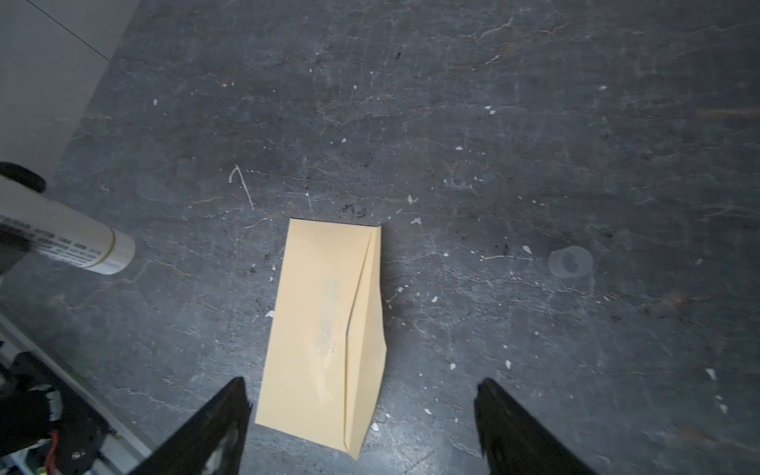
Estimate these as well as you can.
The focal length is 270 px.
In which direction and by how much should the end effector translate sideways to align with the white glue stick? Give it in inches. A rough figure will do. Reply in plain English.
Answer:
It comes to 6 inches left.
Would you say the end effector should go up or down, in its camera view, to point directly at the white glue stick? Reply in plain English.
Answer:
Up, as the camera sees it.
Is the tool tip left of the envelope?
Answer:
No
tcp to the envelope along the approach axis, how far
Give it in inches. A rough figure will do. Reply in plain English.
Answer:
6 inches forward.
tcp to the white glue stick along the approach axis, how far
Give it in inches. A rough figure will do. Reply in plain English.
Answer:
Estimated 2 inches.
